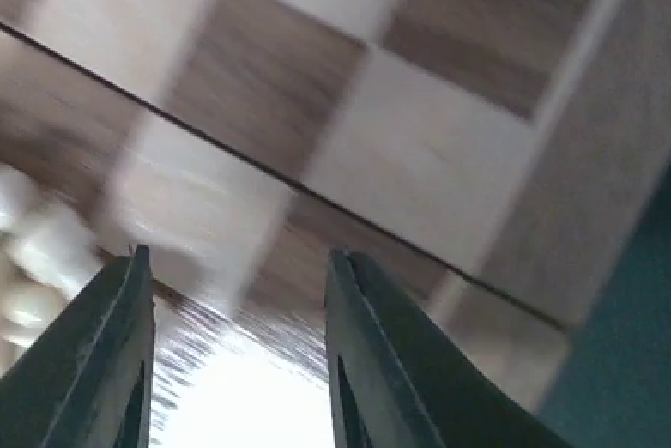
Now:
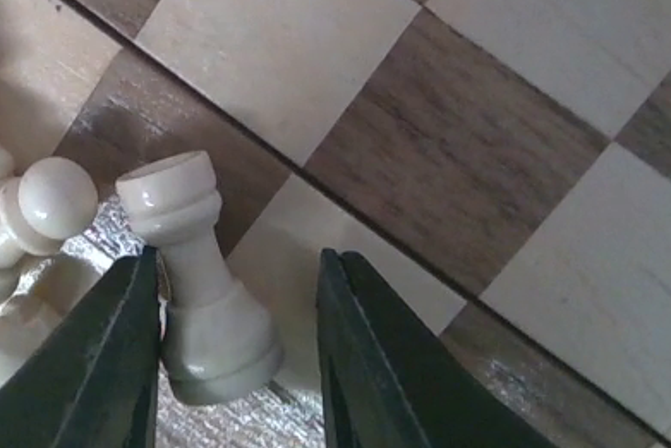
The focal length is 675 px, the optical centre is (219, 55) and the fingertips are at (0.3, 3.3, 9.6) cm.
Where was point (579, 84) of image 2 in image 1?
[340, 8]
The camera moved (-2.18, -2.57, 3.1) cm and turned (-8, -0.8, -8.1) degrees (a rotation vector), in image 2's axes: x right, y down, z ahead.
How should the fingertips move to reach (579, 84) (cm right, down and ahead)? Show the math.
Match in image 1: (340, 8)
Lens distortion: small
Without the rotation = (340, 8) rotated by (8, 0.8, 8.1) degrees = (364, -69)
Disparity in x = 364 - 579 = -215 px
Pixels from centre = 364 - 219 = 145 px
Depth = (focal length * move right - pixels from centre * move ahead) / disparity = (675 * (-2.18) - 145 * 3.1) / (-215) = (-1471.5 - 449.5) / (-215) = -1921 / (-215) = 8.9 cm
Right of the camera = (x - centre x) * depth / focal length = (579 - 219) * 8.9 / 675 = 4.7 cm
Down from the camera = (y - centre y) * depth / focal length = (84 - 55) * 8.9 / 675 = 0.4 cm
Offset = (right, down, depth) - fingertips = (4.7, 0.4, 8.9) - (0.3, 3.3, 9.6) = (4.4, -2.9, -0.7) cm
Would the fingertips close on that exact spot? no
